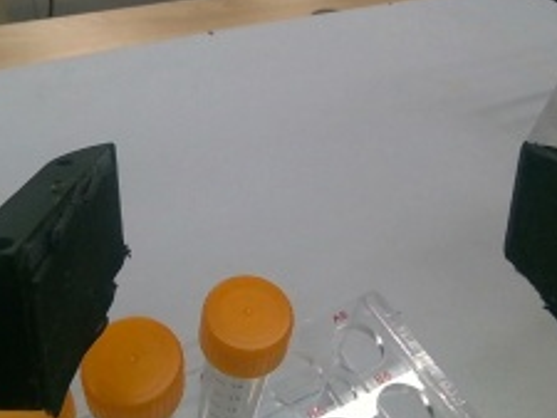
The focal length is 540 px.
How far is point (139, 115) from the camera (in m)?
0.363
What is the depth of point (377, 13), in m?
0.522
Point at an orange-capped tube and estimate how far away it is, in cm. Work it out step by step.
Position in the image: (134, 359)
Edge pixels: (85, 390), (181, 390)
Size in the image = 181 - 85 = 96 px
Physical size ≈ 1.9 cm
Distance = focal length * physical size / size in the image = 540 * 1.9 / 96 = 10.7 cm
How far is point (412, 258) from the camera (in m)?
0.297
